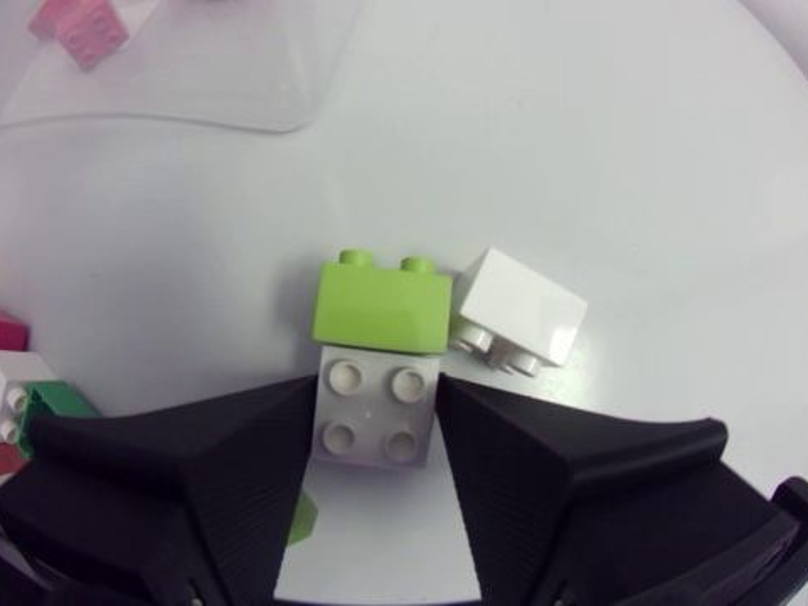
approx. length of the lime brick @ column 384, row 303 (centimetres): 3.1
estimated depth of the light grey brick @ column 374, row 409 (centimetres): 11.2
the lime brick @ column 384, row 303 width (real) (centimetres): 1.9
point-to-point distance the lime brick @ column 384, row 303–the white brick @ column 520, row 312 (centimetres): 3.4
